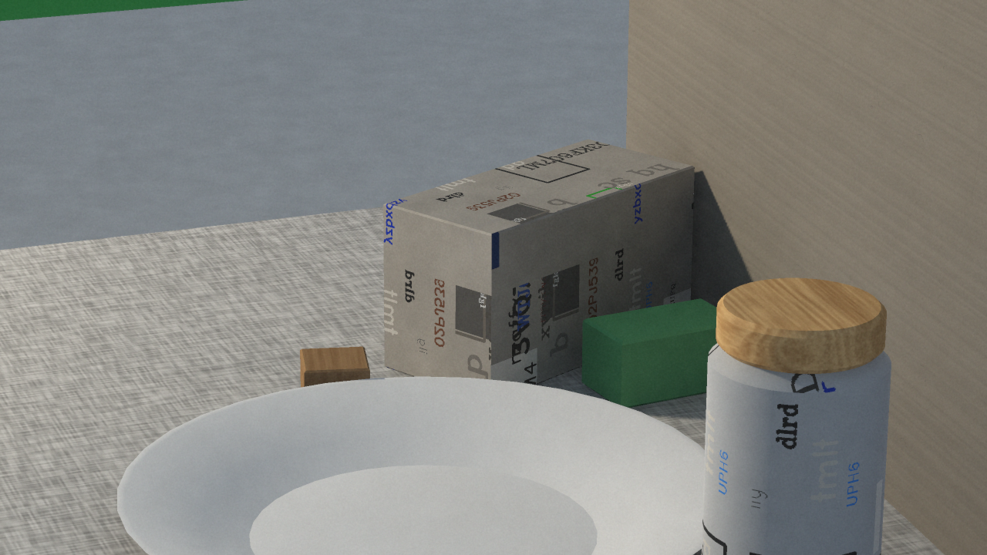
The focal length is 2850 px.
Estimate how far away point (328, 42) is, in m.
5.413
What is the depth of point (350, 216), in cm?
143.6
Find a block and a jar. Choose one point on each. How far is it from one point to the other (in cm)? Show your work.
Block: pixel (649, 352), depth ≈ 118.8 cm
Jar: pixel (796, 421), depth ≈ 93.3 cm
Offset across the image ≈ 3.8 cm
Depth offset = 118.8 − 93.3 = 25.5 cm
Distance = √(offset across the image² + depth offset²) = √(3.8² + 25.5²) = 25.8 cm
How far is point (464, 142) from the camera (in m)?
4.789
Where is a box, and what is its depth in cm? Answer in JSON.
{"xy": [532, 260], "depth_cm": 119.6}
